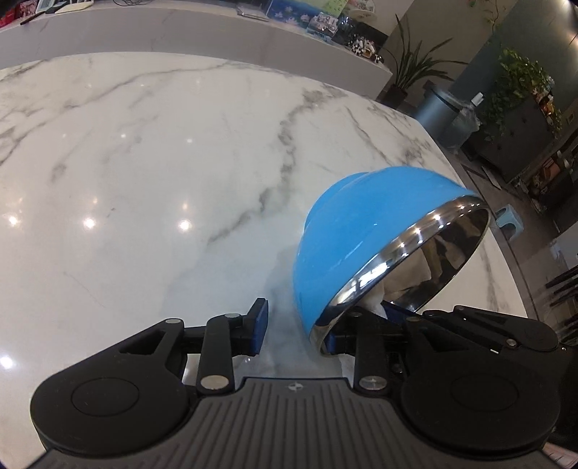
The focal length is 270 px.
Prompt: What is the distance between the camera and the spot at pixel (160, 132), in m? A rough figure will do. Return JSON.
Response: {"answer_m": 0.22}

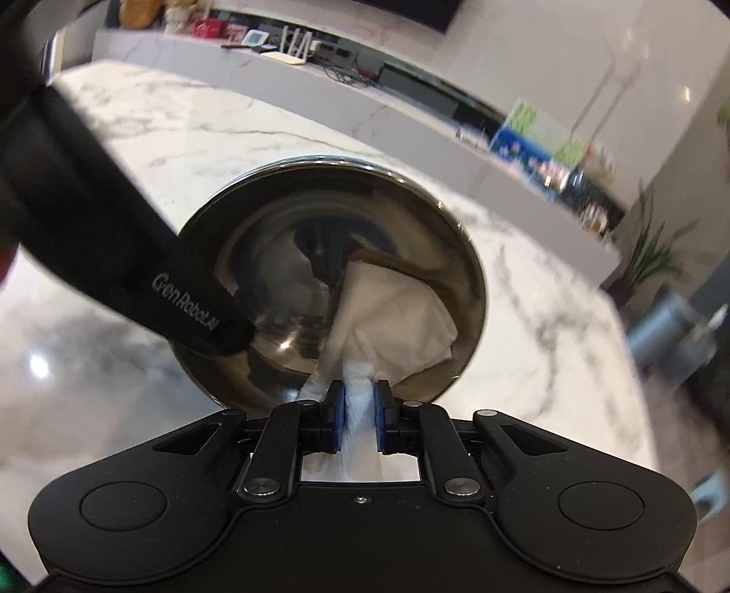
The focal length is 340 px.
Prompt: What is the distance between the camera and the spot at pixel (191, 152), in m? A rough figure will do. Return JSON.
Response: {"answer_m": 0.30}

